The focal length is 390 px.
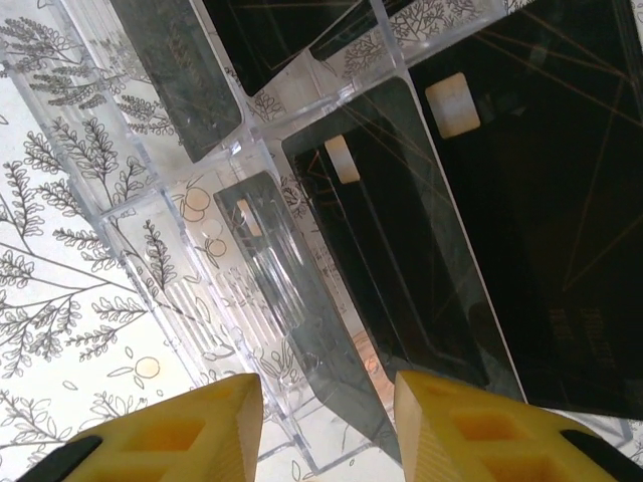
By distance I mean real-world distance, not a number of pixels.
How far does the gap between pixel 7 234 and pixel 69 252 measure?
20mm

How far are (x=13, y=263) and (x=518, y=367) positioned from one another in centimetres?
16.6

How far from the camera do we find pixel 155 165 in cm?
14.6

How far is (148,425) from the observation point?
0.225 feet

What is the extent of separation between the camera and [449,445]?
0.06m

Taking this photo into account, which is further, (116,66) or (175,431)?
(116,66)

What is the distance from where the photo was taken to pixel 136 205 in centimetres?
14.6

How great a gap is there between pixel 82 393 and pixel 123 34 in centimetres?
13.4

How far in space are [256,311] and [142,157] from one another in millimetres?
74

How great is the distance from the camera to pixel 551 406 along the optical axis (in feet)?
0.32

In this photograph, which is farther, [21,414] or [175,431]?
[21,414]

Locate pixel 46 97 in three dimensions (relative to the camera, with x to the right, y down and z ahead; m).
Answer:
(-0.097, -0.050, 0.135)

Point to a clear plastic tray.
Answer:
[152, 261]

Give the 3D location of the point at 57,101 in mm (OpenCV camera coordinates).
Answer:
(-93, -49, 136)

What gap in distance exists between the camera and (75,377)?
0.15 meters

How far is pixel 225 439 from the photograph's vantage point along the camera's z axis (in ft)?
0.21

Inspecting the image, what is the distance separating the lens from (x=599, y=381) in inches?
3.44

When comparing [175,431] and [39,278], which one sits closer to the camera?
[175,431]
